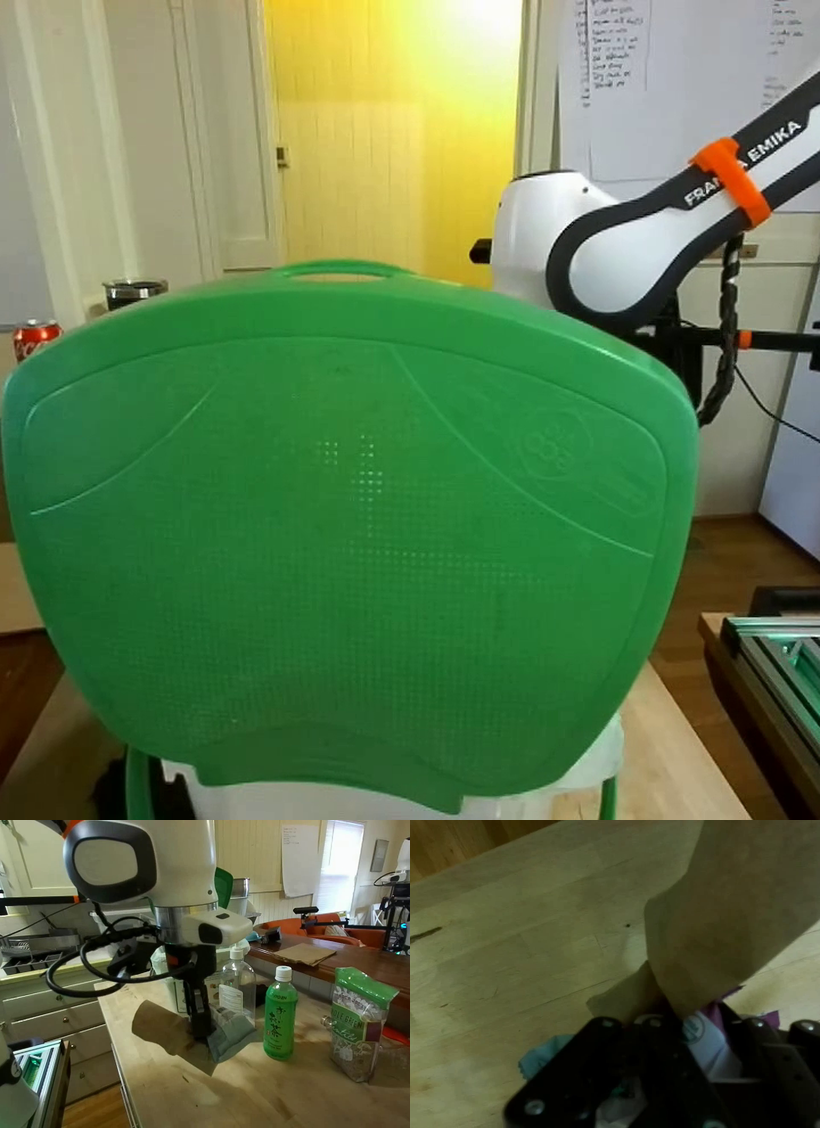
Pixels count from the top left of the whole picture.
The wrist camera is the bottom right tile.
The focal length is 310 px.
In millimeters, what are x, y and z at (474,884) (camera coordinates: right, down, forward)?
(-114, -73, 263)

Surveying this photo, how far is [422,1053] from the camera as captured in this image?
12.82 inches

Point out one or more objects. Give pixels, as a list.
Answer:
- brown paper [734, 905]

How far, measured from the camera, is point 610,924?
0.275 meters

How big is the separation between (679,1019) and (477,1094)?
295 mm

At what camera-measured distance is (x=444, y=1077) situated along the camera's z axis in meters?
0.337

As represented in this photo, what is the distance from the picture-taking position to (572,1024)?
1.026 feet

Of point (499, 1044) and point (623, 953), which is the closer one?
point (623, 953)

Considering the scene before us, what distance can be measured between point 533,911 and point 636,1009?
164mm

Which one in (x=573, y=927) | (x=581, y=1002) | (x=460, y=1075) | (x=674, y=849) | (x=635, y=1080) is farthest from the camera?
(x=460, y=1075)

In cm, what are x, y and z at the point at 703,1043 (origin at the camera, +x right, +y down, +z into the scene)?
(3.4, 2.7, 12.0)

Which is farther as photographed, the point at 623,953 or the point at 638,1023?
the point at 623,953

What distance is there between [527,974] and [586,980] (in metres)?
0.054

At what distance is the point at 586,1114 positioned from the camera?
0.298ft

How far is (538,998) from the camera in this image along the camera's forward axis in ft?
0.991

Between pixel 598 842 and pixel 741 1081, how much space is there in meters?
0.214

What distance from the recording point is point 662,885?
0.262 m

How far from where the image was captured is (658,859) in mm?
254
